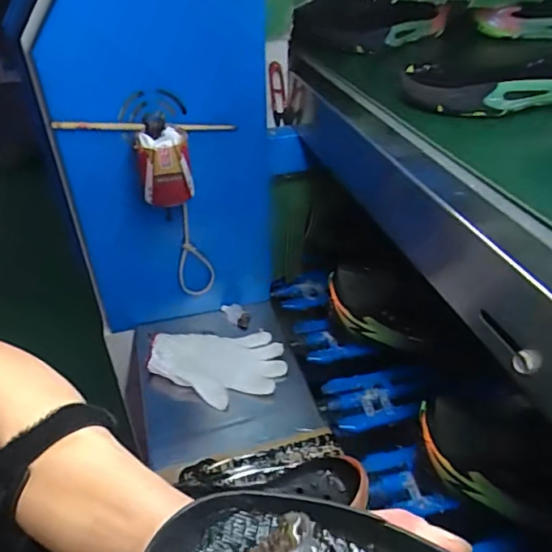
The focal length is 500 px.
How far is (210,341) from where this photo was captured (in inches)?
30.32

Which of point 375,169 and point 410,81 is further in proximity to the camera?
point 410,81

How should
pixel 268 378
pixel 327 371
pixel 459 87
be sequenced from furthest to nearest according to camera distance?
pixel 327 371 → pixel 268 378 → pixel 459 87

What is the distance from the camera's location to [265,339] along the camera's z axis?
0.784 m

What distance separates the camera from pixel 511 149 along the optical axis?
1.928 feet

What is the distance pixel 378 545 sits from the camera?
0.208 m

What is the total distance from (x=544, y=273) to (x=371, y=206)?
0.241 m

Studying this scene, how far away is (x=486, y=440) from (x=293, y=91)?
20.73 inches

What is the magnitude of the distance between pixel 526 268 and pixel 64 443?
304mm

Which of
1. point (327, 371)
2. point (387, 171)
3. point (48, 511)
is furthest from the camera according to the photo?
point (327, 371)

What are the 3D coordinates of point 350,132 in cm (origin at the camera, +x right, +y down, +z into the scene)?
(8.2, -15.8, 55.6)

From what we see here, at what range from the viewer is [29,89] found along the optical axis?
64.7 centimetres

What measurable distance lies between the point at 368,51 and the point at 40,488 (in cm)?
73.8

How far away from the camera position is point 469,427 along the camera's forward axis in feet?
1.867

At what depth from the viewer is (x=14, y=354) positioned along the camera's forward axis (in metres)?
0.331

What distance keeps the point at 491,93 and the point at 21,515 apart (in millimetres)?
561

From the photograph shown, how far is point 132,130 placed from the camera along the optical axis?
651mm

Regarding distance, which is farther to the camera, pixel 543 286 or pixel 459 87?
pixel 459 87

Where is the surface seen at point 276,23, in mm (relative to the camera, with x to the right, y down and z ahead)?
(1, -333, 667)

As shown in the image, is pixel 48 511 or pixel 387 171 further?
pixel 387 171

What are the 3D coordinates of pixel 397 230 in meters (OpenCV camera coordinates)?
(0.120, -0.045, 0.495)

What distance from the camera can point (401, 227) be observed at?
49.2 centimetres

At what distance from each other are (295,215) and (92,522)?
26.09 inches
